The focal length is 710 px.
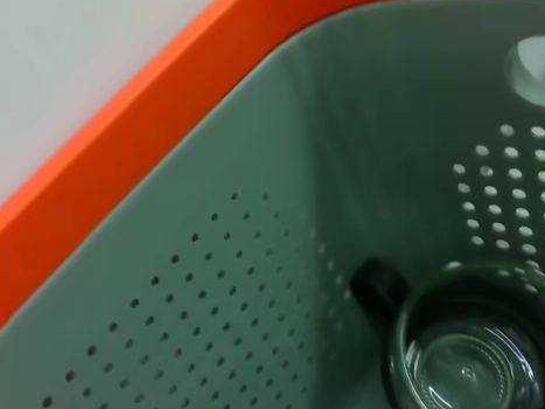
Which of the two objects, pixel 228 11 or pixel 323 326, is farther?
pixel 323 326

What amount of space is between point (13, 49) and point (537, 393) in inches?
8.74

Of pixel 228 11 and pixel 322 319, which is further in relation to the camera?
pixel 322 319

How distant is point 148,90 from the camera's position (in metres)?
0.208

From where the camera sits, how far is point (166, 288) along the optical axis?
0.762ft

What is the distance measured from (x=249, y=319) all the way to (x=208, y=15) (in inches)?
4.36

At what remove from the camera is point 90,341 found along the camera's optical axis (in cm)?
21.7

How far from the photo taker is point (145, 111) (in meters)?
0.209

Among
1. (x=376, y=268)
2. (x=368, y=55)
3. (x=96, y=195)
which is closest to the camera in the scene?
(x=96, y=195)

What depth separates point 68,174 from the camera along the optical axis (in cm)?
19.7

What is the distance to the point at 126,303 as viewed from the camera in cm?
22.3

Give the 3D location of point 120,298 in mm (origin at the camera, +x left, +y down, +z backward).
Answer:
(48, 30, -220)

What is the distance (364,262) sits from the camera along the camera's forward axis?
29.5cm

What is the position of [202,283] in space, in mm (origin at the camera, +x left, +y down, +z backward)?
(24, 27, -243)

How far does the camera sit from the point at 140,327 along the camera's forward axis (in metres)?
0.230

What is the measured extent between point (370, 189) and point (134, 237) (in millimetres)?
104

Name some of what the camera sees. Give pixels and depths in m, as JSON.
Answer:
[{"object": "bin", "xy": [362, 173], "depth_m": 0.276}]

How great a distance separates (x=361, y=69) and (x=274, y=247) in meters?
0.070
